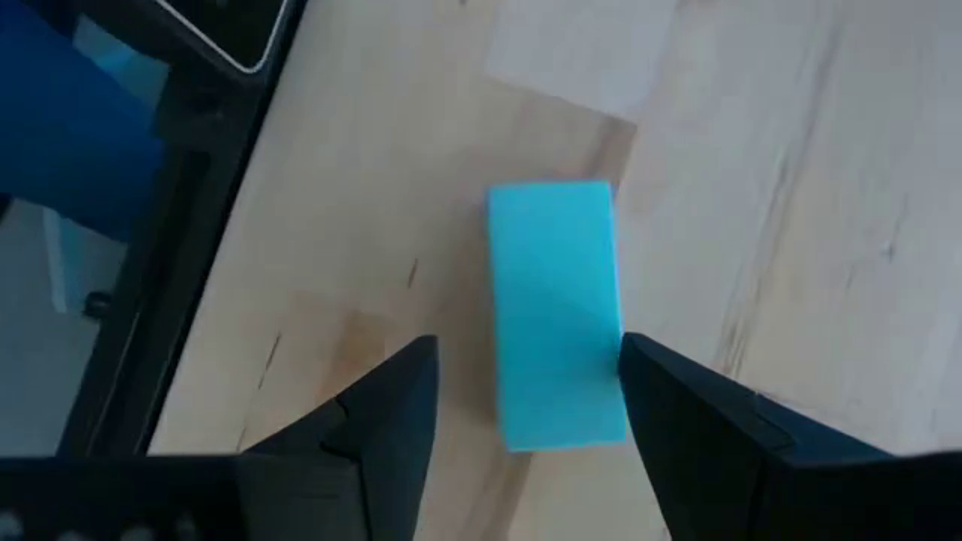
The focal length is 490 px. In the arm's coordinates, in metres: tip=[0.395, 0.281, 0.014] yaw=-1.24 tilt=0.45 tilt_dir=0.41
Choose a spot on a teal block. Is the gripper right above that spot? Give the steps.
Teal block: pixel (556, 314)
Going straight down, the gripper lands at: (538, 355)
Gap right in the picture: about 0.004 m
Gap up in the picture: about 0.009 m
Picture right, in the arm's axes = (cos(yaw), sin(yaw)) = (cos(-1.24), sin(-1.24)) = (0.325, -0.946)
Picture up, in the arm's axes = (-sin(yaw), cos(yaw)) = (0.946, 0.325)
Move = gap right * picture right + gap up * picture up = 0.004 * (0.325, -0.946) + 0.009 * (0.946, 0.325) = (0.010, -0.001) m
Goal = tip + move = (0.395, 0.281) + (0.010, -0.001) = (0.405, 0.280) m
Distance to move = sqrt(0.010^2 + (-0.001)^2) = 0.010 m
Lined up (within 0.02 m)? 0.010 < 0.02, so yes
